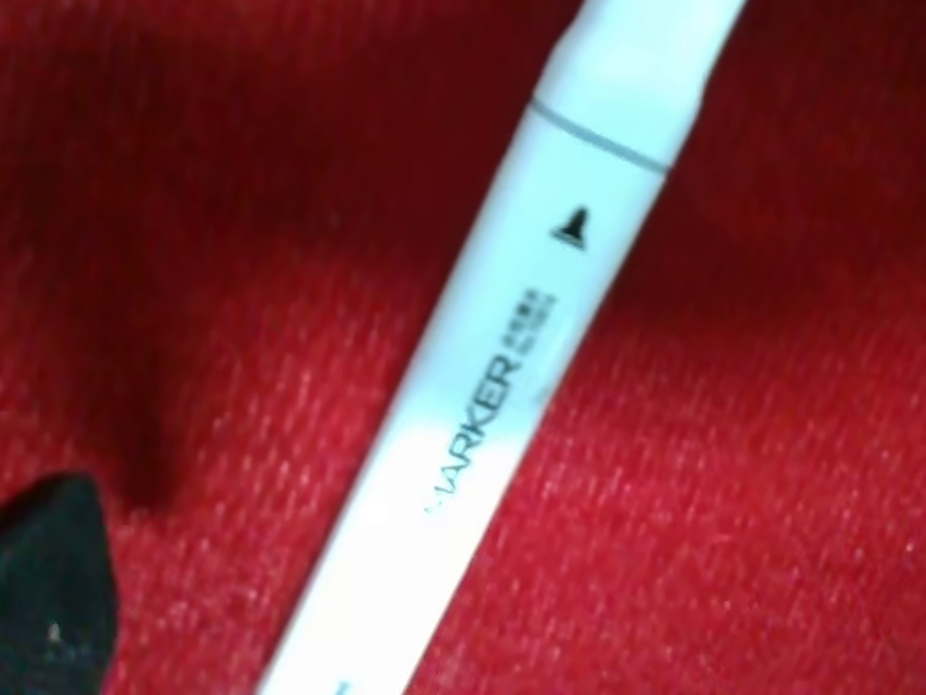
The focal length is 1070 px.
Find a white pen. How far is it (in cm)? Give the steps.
Pixel: (617, 98)
Edges: (468, 241), (599, 302)
Apparent size = √((599 − 468)² + (302 − 241)²) = 145 px
Real size ≈ 1.6 cm
Depth = focal length × real size / apparent size = 1070 × 1.6 / 145 = 11.8 cm
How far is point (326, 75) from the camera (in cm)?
12.2
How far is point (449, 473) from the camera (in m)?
0.122
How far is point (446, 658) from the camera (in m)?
0.146
